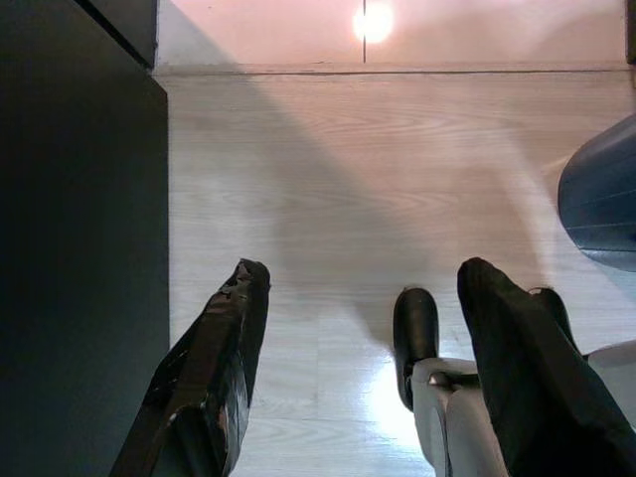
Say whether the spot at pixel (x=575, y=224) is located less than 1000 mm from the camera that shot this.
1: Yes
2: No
1
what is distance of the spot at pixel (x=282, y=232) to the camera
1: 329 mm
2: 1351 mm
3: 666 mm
3
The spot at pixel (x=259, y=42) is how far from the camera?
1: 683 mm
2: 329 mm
1
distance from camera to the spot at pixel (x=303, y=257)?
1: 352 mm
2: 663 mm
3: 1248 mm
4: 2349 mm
2
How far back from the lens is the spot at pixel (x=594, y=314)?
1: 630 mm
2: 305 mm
1
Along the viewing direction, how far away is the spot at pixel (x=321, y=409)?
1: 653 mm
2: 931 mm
1
